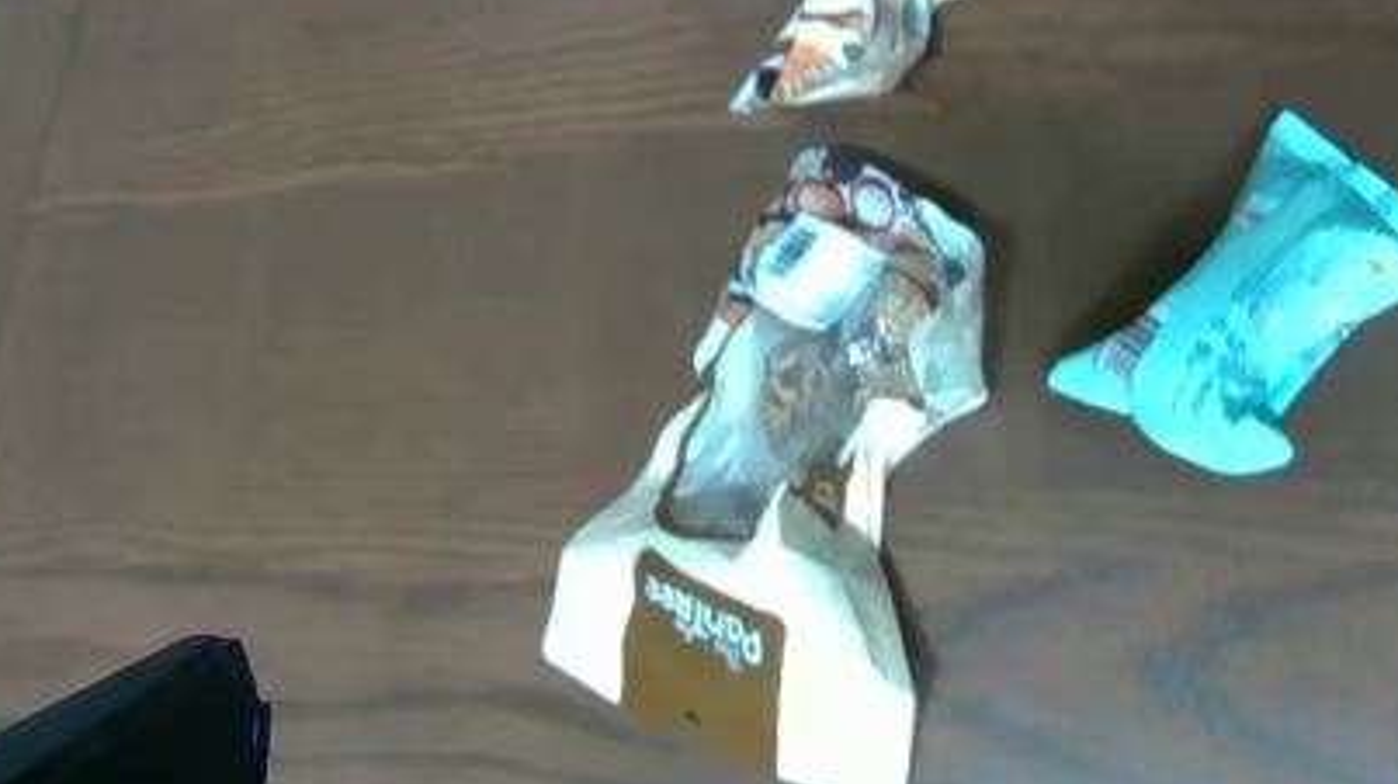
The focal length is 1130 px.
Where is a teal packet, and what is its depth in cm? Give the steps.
Position in the image: (1333, 251)
Edges: (1161, 446), (1393, 188)
Apparent size = √((1393 − 1161)² + (446 − 188)²) = 347 px
Real size ≈ 11.5 cm
Depth = focal length × real size ÷ apparent size = 1130 × 11.5 ÷ 347 = 37.4 cm
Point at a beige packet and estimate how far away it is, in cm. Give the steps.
Position in the image: (726, 619)
Edges: (717, 752), (837, 150)
Apparent size = √((837 − 717)² + (752 − 150)²) = 614 px
Real size ≈ 22.3 cm
Depth = focal length × real size ÷ apparent size = 1130 × 22.3 ÷ 614 = 41.0 cm
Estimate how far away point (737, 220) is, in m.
0.470
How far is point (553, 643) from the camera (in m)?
0.433
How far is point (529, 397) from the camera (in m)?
0.477
